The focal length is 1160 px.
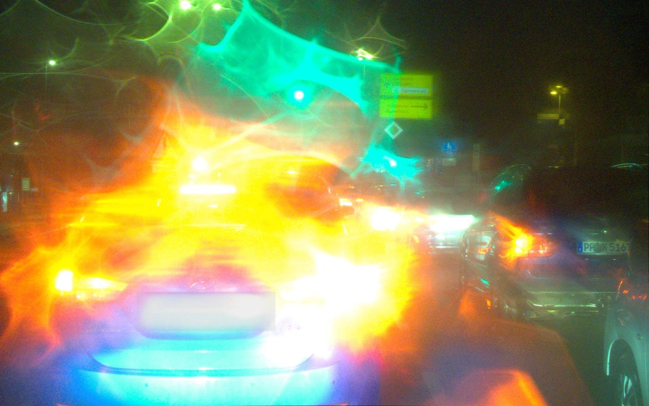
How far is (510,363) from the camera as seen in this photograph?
10.4 metres

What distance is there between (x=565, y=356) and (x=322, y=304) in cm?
547

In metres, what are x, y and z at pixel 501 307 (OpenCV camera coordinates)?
(1.63, 0.98, 10.54)

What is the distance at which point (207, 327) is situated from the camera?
5.46 metres

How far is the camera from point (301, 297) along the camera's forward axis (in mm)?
5545

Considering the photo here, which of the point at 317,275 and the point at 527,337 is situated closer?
the point at 317,275

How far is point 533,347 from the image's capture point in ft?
35.1

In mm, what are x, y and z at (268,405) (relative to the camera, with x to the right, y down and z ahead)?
(-254, 959, 5418)

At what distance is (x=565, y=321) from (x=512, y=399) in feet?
7.96

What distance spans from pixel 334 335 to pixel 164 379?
0.82 metres

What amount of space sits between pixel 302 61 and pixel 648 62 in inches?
653

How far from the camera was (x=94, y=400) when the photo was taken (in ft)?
18.0

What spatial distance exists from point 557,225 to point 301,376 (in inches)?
223

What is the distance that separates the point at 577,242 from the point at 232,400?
5.95m

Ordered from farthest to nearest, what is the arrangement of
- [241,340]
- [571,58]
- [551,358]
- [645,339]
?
1. [571,58]
2. [551,358]
3. [645,339]
4. [241,340]

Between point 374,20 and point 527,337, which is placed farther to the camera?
point 374,20

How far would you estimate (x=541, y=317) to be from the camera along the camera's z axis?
421 inches

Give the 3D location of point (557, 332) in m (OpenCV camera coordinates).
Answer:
(2.16, 1.21, 10.60)

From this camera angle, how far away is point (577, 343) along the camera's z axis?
35.2 feet

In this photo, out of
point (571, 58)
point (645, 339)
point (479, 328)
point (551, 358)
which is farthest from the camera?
point (571, 58)

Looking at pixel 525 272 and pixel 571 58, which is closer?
pixel 525 272

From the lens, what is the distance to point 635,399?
6.05 metres

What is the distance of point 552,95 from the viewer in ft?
156
